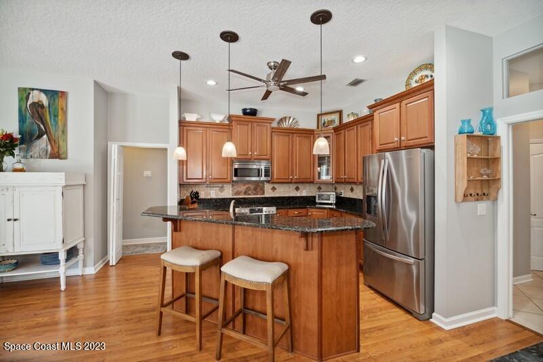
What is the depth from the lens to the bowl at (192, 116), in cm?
415.5
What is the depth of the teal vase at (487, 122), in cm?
230.8
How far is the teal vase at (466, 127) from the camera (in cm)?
221.1
